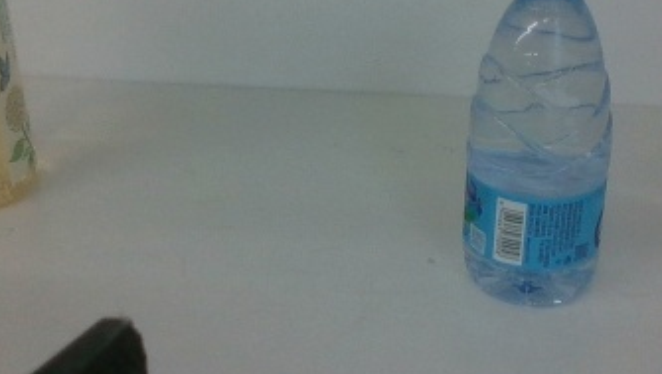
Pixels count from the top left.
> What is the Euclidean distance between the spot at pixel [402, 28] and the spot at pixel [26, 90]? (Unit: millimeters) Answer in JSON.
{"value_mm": 287}
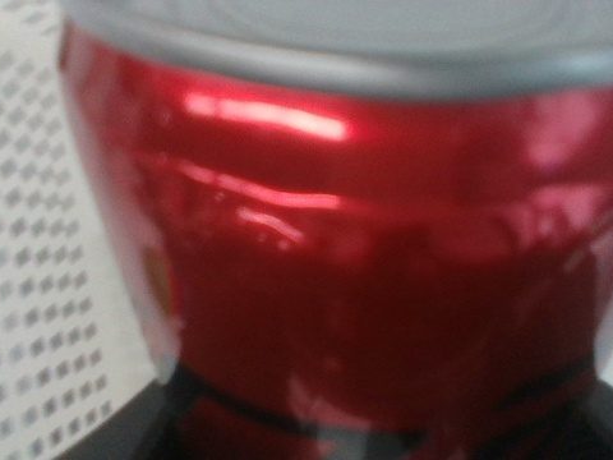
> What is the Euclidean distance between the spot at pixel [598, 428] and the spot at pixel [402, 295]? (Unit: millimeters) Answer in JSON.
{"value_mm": 142}
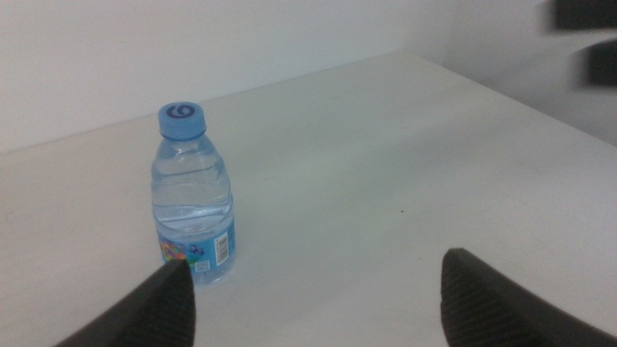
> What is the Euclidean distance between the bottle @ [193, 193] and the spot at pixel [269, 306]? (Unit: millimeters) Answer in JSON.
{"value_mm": 125}
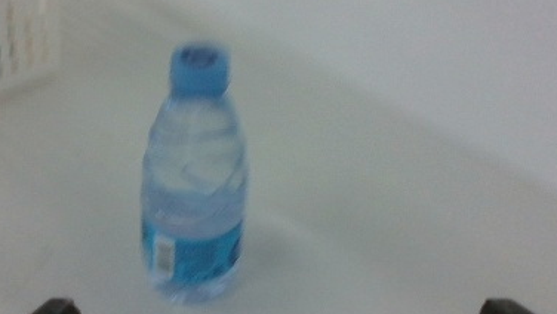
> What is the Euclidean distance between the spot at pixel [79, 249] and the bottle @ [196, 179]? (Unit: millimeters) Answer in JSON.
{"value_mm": 146}
